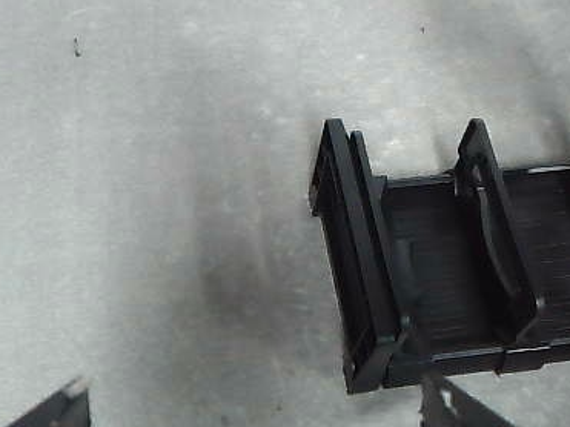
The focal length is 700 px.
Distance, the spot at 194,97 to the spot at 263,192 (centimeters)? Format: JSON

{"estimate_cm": 8.5}

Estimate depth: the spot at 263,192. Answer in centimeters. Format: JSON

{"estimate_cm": 42.2}

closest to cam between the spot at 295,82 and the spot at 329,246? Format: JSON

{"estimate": "spot at 329,246"}

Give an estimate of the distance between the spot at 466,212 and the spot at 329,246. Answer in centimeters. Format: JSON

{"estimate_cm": 8.2}

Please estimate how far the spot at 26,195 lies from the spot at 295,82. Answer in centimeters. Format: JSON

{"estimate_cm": 18.6}

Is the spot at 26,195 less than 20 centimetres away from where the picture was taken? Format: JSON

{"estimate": false}

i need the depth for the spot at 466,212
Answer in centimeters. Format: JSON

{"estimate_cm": 40.9}

